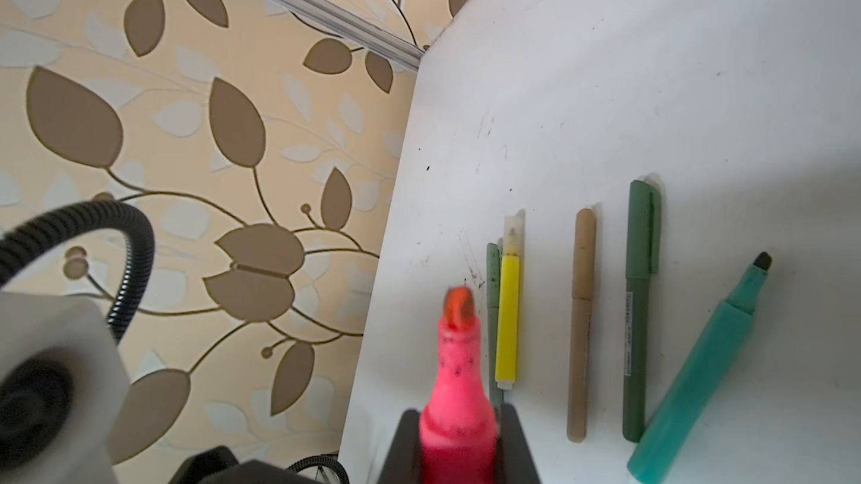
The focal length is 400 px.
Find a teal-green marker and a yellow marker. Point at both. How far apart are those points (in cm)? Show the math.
Teal-green marker: pixel (712, 354), depth ≈ 18.7 cm
Yellow marker: pixel (515, 223), depth ≈ 35.7 cm
Difference in the image plane ≈ 8.2 cm
Depth difference = 35.7 - 18.7 = 17.0 cm
Distance = √(difference in the image plane² + depth difference²) = √(8.2² + 17.0²) = 18.9 cm
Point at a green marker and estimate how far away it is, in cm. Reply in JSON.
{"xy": [491, 248], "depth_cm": 36.9}
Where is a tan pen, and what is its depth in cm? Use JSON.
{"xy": [586, 219], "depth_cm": 27.5}
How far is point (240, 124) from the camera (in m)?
0.67
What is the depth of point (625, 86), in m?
0.29
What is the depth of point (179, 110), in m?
0.63
